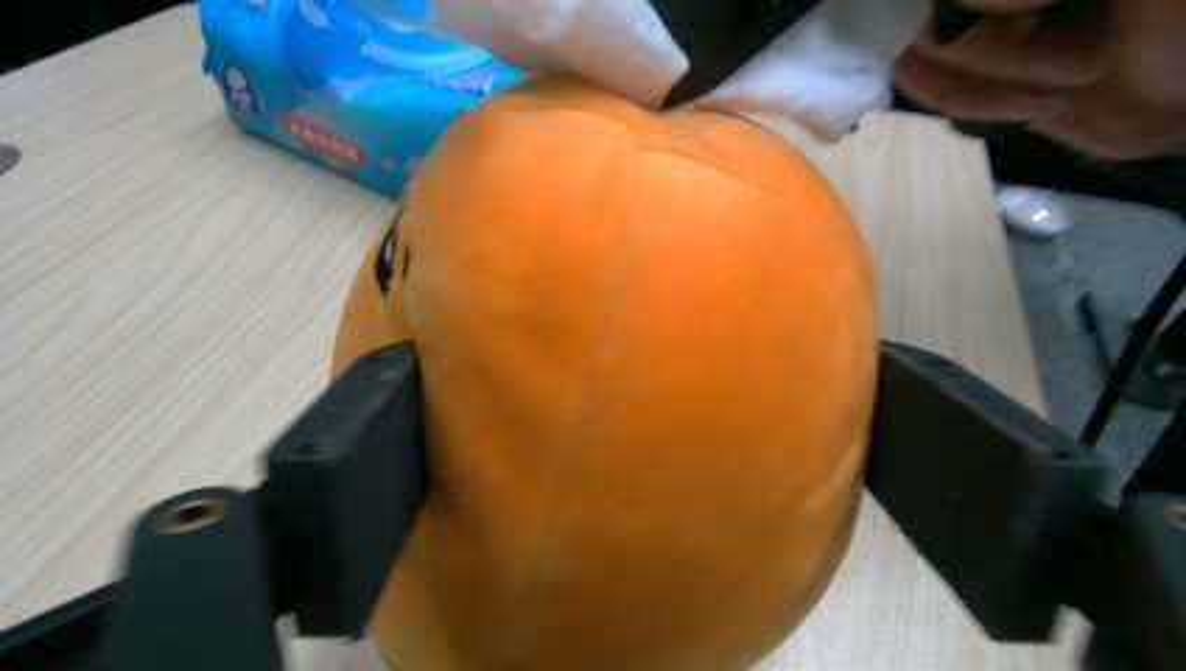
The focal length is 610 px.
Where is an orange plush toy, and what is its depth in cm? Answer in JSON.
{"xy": [627, 297], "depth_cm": 7.1}
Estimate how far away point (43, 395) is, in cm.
21.6
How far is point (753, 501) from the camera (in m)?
0.08
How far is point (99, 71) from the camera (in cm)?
39.6
